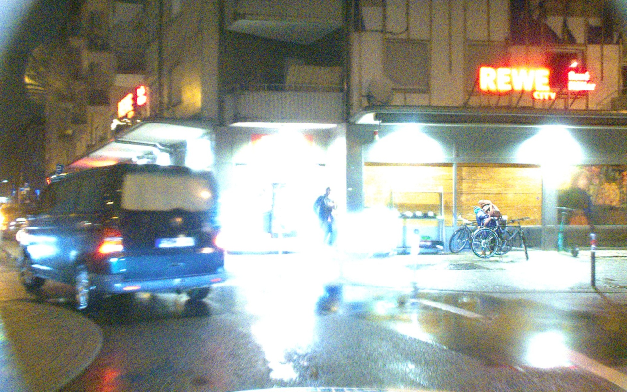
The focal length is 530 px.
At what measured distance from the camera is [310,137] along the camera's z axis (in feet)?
51.4

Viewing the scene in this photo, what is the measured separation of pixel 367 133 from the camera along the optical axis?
14.7m

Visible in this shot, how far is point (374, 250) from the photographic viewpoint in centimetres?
1399

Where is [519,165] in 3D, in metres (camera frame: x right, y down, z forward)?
(5.83, -0.75, 15.33)

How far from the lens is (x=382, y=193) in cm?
1481

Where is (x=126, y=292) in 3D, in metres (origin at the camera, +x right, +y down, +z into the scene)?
(-2.33, 1.15, 6.38)

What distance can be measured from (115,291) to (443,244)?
32.9ft

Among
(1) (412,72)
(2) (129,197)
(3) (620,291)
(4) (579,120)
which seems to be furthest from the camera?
(1) (412,72)

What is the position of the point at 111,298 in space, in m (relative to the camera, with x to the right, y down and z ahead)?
(-2.59, 1.25, 6.58)

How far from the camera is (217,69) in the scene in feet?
50.7

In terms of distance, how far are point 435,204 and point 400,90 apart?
3.26 metres

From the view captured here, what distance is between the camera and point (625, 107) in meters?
15.4

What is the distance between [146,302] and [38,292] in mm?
3784

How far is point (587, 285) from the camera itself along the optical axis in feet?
30.4

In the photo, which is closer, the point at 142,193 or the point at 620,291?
the point at 142,193

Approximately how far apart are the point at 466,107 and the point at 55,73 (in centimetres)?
5630

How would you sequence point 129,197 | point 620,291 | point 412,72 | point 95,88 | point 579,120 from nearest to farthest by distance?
point 129,197 → point 620,291 → point 579,120 → point 412,72 → point 95,88

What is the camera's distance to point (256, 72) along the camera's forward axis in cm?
1602

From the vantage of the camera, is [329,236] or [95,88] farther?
[95,88]

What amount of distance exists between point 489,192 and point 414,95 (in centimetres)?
341

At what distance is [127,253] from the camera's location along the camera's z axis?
6531 mm

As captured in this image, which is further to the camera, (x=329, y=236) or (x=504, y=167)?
(x=504, y=167)

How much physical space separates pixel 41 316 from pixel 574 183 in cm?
1424
